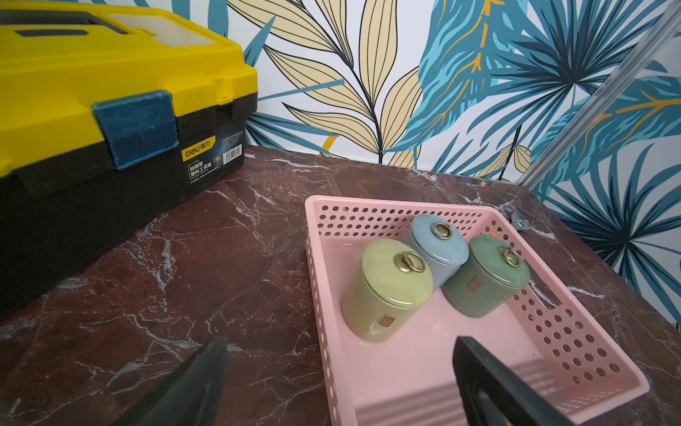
point (68, 311) camera range ... 22.4 centimeters.
point (449, 339) camera range ... 31.3 centimeters.
point (67, 225) camera range ... 21.4 centimeters.
point (192, 368) camera range ... 7.5 centimeters.
